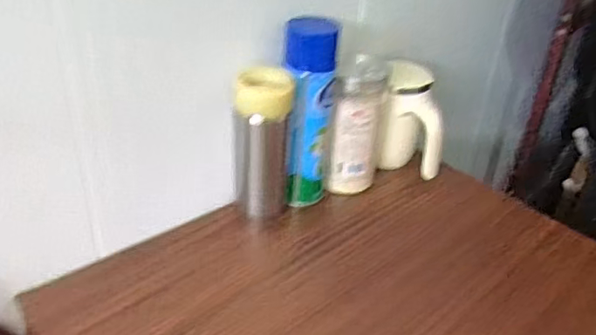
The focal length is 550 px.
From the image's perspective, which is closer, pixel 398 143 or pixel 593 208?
pixel 398 143

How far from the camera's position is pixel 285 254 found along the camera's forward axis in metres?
0.659

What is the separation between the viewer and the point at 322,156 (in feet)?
2.388

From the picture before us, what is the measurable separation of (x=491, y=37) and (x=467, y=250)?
23.32 inches

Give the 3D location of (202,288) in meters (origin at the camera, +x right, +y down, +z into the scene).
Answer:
(-0.103, 0.131, 0.599)

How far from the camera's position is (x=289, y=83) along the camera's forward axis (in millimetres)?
631

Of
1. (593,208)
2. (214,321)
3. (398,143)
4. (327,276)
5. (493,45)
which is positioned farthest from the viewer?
(493,45)

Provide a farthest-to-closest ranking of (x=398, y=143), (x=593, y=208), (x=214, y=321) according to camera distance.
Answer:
(x=593, y=208) > (x=398, y=143) > (x=214, y=321)

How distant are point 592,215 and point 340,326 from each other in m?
0.536

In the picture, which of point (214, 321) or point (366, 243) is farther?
point (366, 243)

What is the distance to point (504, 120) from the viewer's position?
1.290m

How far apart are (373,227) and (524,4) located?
679mm

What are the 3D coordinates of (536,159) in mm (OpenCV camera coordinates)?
(445, -15, 1047)

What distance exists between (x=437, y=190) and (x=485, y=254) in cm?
13.3

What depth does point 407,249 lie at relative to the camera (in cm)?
67.0

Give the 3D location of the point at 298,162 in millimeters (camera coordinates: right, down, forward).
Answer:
(0, -6, 698)

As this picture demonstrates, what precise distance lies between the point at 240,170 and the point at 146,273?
6.61 inches

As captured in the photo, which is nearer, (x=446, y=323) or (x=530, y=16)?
(x=446, y=323)

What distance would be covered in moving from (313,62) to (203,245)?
0.836 feet

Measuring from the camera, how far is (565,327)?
0.599m

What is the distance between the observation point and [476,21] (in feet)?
3.679

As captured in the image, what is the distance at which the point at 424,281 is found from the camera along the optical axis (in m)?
0.628

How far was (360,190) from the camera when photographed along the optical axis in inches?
31.04
